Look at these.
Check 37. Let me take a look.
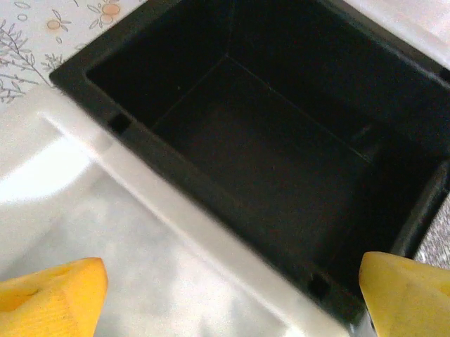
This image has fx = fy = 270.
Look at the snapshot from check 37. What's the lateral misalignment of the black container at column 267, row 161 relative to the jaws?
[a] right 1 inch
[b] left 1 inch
a
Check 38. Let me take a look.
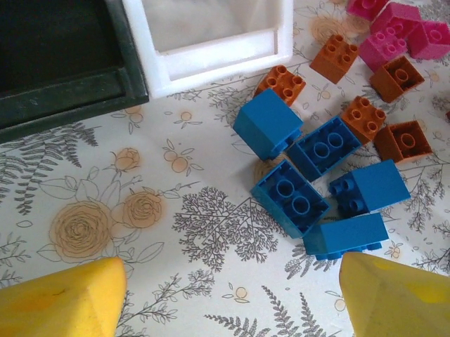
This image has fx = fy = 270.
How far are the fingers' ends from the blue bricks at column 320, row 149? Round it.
6 inches
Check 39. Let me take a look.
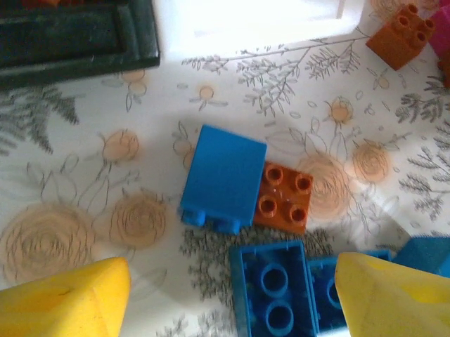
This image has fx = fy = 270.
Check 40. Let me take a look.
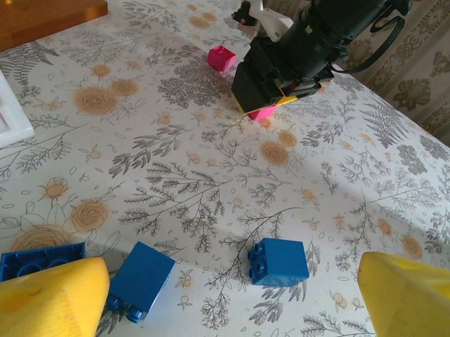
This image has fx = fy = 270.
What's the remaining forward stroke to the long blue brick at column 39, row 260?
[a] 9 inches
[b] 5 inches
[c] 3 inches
c
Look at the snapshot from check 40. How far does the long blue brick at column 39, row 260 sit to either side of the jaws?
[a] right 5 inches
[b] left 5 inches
b
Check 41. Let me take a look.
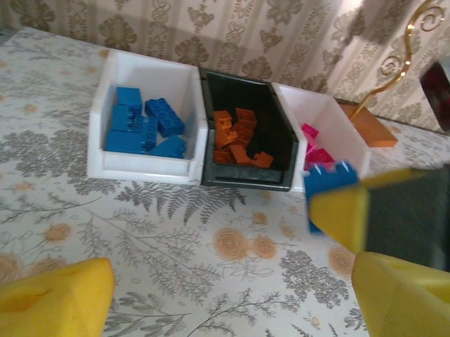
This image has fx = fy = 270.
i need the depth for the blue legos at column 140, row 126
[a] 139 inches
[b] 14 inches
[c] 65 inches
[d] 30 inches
b
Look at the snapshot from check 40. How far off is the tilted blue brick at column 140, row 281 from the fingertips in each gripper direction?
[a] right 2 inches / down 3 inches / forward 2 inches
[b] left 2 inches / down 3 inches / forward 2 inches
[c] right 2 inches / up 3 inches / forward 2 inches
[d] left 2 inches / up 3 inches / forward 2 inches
b
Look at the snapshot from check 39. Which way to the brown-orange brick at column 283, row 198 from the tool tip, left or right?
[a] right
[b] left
a
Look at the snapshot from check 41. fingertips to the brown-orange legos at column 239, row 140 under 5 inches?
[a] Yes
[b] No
b
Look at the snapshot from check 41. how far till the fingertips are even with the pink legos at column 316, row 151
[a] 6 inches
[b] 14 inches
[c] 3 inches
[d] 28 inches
b
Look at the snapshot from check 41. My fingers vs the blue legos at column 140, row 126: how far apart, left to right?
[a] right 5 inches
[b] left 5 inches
b
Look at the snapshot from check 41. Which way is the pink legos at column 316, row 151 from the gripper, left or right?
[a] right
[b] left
a
